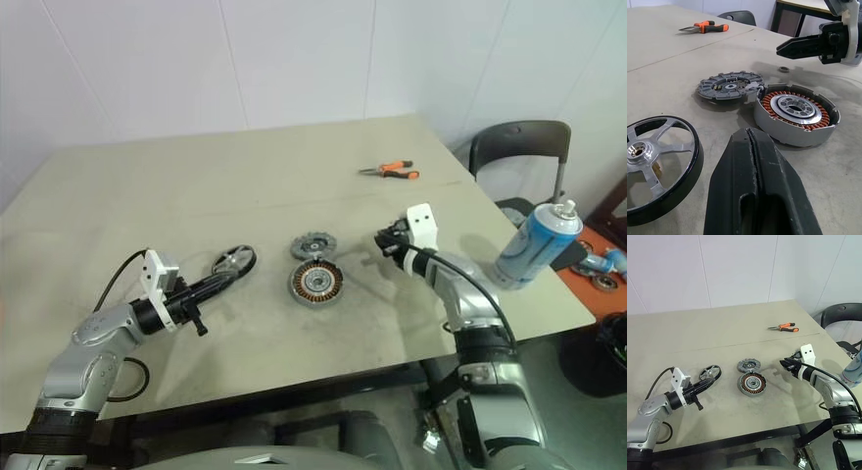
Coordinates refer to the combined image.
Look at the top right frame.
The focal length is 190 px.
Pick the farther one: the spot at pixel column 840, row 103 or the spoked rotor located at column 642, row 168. spot at pixel column 840, row 103
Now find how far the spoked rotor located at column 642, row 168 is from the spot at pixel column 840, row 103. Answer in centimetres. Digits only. 29.2
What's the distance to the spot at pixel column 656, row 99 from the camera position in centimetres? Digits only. 23.6
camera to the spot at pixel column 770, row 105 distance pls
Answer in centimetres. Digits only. 22.2
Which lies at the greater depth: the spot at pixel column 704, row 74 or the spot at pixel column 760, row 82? spot at pixel column 704, row 74
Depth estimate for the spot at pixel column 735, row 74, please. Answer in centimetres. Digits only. 28.3
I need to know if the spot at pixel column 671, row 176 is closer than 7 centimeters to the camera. No.
